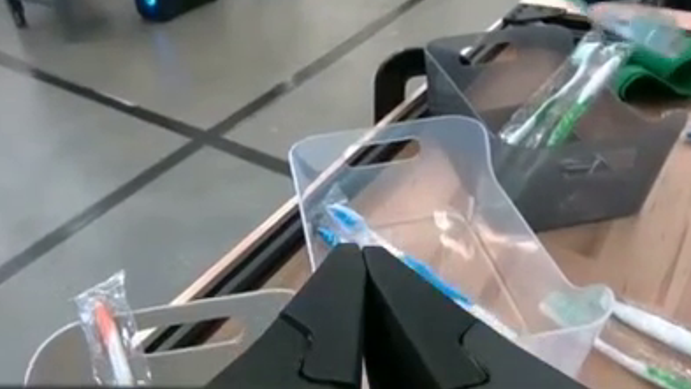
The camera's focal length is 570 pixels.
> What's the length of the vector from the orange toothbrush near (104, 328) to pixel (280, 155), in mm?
~1841 mm
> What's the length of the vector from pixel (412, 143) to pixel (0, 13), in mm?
~4097 mm
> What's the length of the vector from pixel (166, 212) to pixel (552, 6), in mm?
~1422 mm
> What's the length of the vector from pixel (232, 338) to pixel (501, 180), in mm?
~216 mm
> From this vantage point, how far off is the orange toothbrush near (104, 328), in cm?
~26.0 cm
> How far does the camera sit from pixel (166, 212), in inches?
~72.5 in
